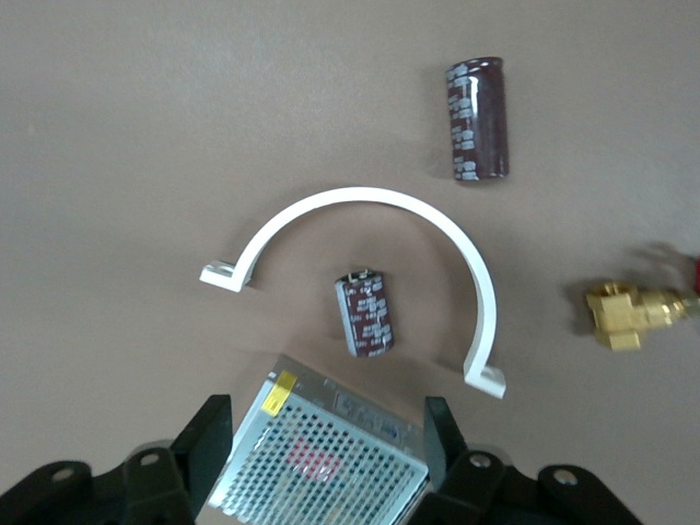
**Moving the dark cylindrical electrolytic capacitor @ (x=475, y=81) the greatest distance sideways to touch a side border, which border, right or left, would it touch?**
left

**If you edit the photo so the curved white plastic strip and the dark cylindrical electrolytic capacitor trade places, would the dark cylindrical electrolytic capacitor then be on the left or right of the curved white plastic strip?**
left

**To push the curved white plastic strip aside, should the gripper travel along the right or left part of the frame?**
left

